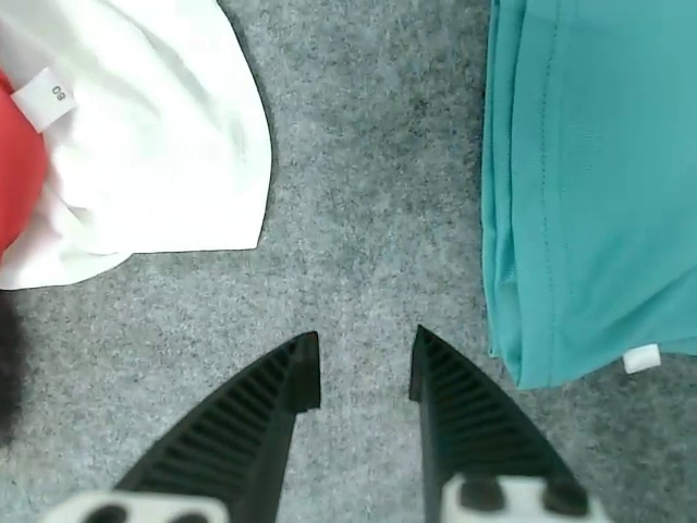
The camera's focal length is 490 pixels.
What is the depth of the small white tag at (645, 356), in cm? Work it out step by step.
Actual size ≈ 1.5 cm
Endpoints: (623, 363), (660, 353)
Size in pixels = √((660 - 623)² + (363 - 353)²) = 38 px
Depth = focal length × actual size / size in pixels = 490 × 1.5 / 38 = 19.3 cm
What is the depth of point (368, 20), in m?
0.184
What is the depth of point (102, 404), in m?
0.223
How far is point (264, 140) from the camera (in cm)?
18.7
